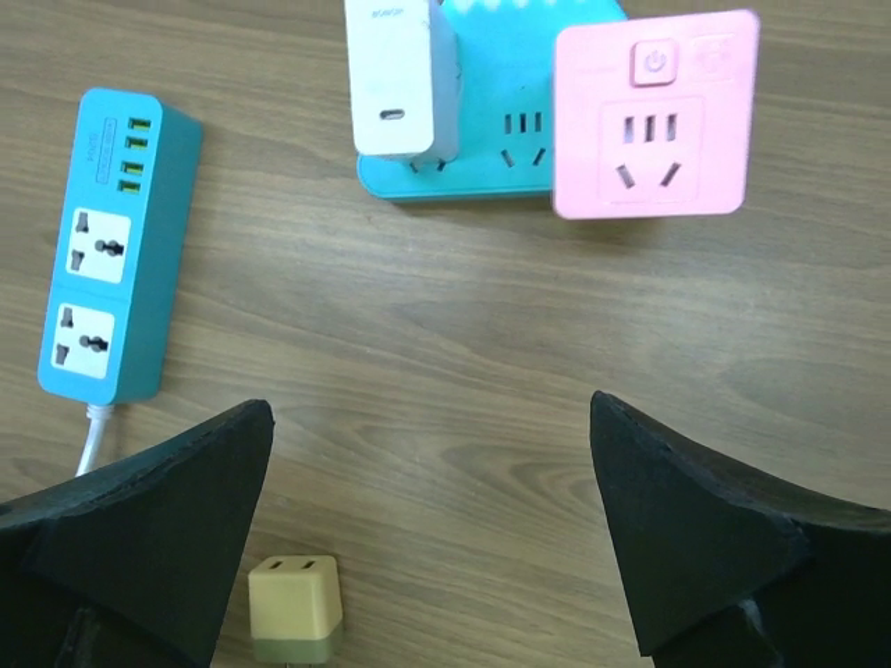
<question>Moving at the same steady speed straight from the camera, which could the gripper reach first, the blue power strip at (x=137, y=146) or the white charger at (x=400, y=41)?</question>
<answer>the white charger</answer>
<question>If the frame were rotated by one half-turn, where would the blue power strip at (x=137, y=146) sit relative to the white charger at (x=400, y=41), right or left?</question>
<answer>right</answer>
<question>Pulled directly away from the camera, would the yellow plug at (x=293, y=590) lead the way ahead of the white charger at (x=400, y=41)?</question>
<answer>yes</answer>
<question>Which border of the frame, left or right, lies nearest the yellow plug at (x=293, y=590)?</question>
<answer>left</answer>
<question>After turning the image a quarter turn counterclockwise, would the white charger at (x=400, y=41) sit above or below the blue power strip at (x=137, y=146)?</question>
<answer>above</answer>
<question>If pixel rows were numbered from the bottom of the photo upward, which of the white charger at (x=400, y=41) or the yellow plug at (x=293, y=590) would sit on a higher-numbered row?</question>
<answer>the white charger</answer>
